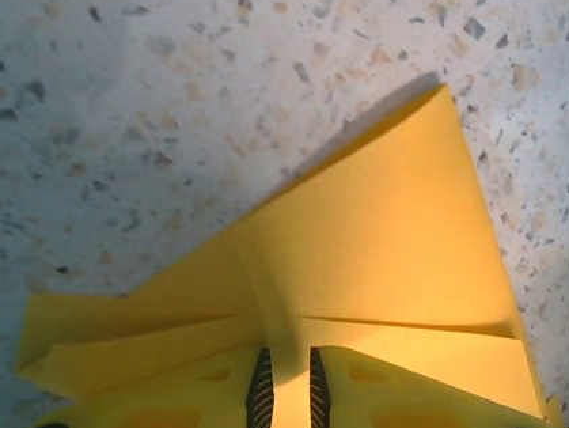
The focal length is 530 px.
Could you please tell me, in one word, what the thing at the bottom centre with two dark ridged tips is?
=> Gripper
Depth-wise, how much farther is the point at 524,300 than the point at 311,228?
=> 3.5 cm
So how far away from us is the point at 391,231 in this picture?
=> 9.8 cm
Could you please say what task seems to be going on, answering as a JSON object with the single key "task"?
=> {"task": "folding or handling a yellow sheet that looks like paper"}
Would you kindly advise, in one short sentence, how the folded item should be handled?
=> Please hold it gently along a fold so that it doesn't crumple or tear.
